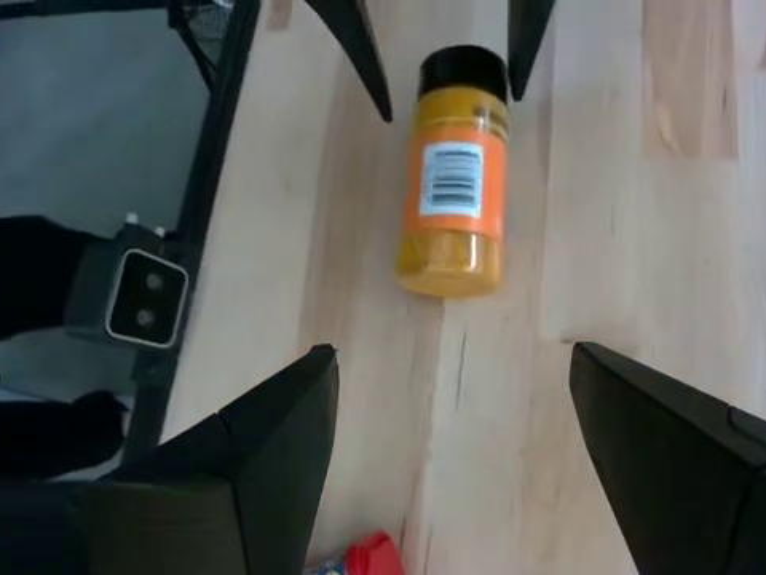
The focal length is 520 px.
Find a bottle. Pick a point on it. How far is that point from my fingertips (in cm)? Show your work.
Where the fingertips would meet: pixel (468, 373), depth ≈ 10.9 cm
Bottle: pixel (449, 264), depth ≈ 21.3 cm
Forward = object depth − fingertip depth = 21.3 − 10.9 = 10.4 cm
Right of the fingertips ≈ 0.2 cm
Down from the fingertips ≈ -2.7 cm
Straight-line distance = √(forward² + right² + down²) = √(10.4² + 0.2² + (-2.7)²) = 10.7 cm
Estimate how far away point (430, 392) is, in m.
0.245
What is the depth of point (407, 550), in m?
0.228
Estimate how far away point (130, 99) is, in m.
1.432
